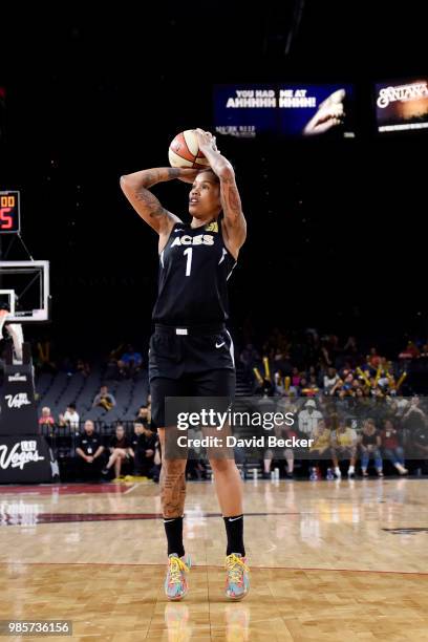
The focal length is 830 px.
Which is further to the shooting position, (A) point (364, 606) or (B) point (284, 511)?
(B) point (284, 511)

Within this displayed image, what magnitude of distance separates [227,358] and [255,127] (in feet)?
67.1

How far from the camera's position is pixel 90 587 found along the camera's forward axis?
4316 millimetres

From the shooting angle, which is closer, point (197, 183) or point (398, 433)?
point (197, 183)

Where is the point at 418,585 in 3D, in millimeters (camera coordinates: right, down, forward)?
(1049, 1362, 4277)

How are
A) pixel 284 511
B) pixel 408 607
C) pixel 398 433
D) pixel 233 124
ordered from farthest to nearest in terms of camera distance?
pixel 233 124, pixel 398 433, pixel 284 511, pixel 408 607

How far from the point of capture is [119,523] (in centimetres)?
837

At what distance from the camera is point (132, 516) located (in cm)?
920

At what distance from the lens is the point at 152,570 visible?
5043 mm

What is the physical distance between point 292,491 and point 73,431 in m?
6.54

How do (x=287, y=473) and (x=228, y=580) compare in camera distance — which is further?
(x=287, y=473)

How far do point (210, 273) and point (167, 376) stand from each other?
591 mm

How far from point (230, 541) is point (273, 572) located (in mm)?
792

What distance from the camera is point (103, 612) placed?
3654mm

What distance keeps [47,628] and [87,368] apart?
2108cm

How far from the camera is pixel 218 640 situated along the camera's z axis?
3111 millimetres

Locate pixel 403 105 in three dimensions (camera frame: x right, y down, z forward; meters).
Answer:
(5.20, -5.92, 22.83)

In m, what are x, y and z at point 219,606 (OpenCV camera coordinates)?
(0.03, 1.31, 3.82)

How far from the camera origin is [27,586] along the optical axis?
4336 millimetres

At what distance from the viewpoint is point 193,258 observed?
14.5 feet

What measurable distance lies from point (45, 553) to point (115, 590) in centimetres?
180

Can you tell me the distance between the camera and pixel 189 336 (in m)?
4.34

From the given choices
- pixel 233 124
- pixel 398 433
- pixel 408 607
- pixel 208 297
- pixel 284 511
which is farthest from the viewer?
pixel 233 124
